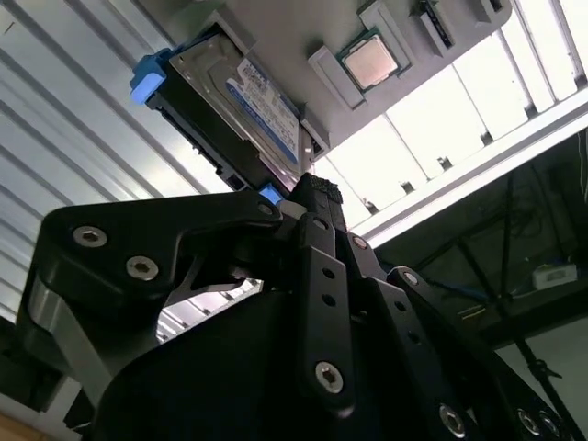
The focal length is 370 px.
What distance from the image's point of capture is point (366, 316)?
0.096 meters

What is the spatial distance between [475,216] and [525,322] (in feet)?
1.926

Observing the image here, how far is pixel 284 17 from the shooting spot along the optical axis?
0.268 m

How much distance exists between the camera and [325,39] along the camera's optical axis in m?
0.275

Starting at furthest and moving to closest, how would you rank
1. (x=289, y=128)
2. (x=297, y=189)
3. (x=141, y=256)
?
1. (x=289, y=128)
2. (x=297, y=189)
3. (x=141, y=256)

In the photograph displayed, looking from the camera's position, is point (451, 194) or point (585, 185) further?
point (585, 185)

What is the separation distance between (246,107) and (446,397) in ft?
0.535

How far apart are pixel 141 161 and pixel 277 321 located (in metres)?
0.308

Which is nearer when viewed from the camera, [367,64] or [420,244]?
[367,64]

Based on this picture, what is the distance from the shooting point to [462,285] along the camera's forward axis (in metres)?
1.450

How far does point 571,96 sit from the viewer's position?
0.993ft

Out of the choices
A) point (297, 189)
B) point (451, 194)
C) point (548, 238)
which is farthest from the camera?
point (548, 238)

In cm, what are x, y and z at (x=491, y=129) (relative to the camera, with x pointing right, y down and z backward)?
(17.5, -7.9, -31.9)

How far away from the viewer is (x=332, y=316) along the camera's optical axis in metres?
0.079

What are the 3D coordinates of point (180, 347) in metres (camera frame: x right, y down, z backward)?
(-0.020, 0.023, -0.065)

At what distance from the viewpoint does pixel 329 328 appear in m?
0.075

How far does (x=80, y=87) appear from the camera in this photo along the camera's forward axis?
0.309 m

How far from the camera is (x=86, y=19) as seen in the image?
28.1cm

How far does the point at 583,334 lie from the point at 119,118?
1.789 metres

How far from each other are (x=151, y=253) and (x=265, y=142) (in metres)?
0.119

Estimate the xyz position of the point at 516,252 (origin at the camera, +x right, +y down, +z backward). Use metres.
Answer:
(0.860, 0.128, -1.385)

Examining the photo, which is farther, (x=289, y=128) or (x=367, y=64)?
(x=367, y=64)

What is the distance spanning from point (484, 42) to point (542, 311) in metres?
1.593
